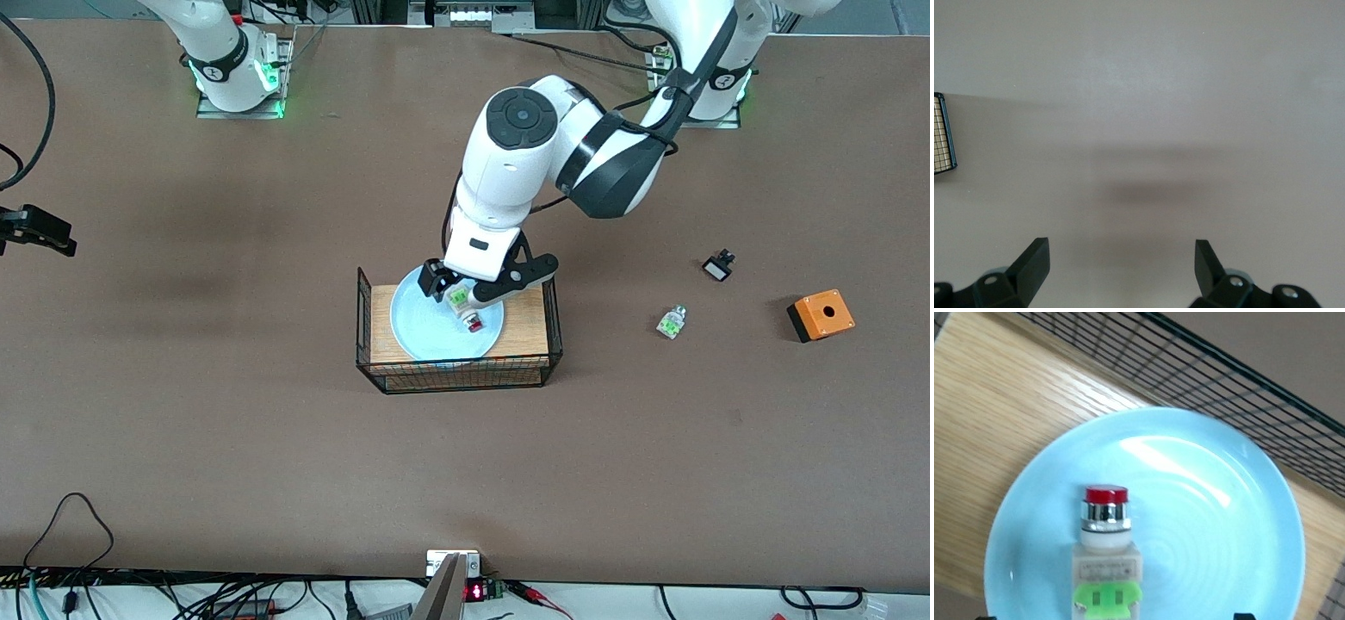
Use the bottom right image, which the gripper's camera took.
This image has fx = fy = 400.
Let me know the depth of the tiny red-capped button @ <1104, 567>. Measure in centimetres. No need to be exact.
22
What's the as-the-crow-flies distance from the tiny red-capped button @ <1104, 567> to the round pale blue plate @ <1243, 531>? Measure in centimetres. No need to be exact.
9
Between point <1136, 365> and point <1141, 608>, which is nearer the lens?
point <1136, 365>
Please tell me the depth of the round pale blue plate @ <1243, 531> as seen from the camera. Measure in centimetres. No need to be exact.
25
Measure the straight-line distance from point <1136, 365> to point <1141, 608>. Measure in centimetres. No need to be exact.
14
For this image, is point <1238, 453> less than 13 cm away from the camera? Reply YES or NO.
NO
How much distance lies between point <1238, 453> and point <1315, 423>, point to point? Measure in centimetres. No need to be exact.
7
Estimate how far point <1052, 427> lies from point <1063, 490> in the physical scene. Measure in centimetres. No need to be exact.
4
